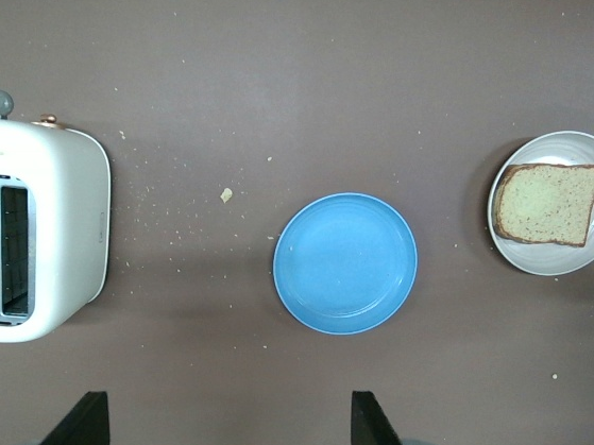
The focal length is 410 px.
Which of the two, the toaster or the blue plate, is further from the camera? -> Of the toaster and the blue plate, the one farther from the camera is the blue plate.
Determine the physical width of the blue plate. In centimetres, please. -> The span of the blue plate from edge to edge is 19.8 centimeters.
